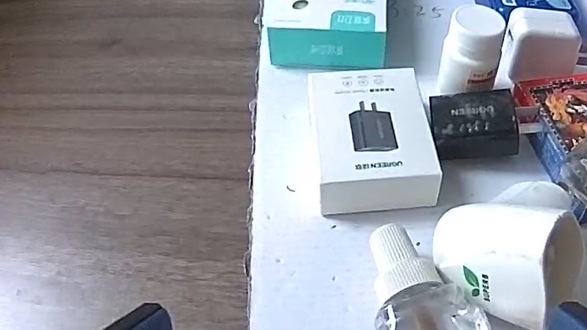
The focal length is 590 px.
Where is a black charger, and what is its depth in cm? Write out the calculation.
Position in the image: (475, 125)
Opposite edges: (431, 129), (517, 122)
Size in pixels = √((517 − 431)² + (129 − 122)²) = 86 px
Actual size ≈ 4.4 cm
Distance = focal length × actual size ÷ size in pixels = 590 × 4.4 ÷ 86 = 30.2 cm
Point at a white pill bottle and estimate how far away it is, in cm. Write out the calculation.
Position in the image: (471, 46)
Opposite edges: (465, 90), (479, 5)
Size in pixels = √((479 − 465)² + (90 − 5)²) = 86 px
Actual size ≈ 4.7 cm
Distance = focal length × actual size ÷ size in pixels = 590 × 4.7 ÷ 86 = 32.2 cm
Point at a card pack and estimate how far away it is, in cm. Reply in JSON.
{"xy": [569, 108], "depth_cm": 31.4}
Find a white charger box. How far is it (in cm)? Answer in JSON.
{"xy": [375, 140], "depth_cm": 28.2}
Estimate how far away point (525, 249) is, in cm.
21.2
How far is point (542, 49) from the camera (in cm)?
32.9
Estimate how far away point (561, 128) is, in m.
0.304
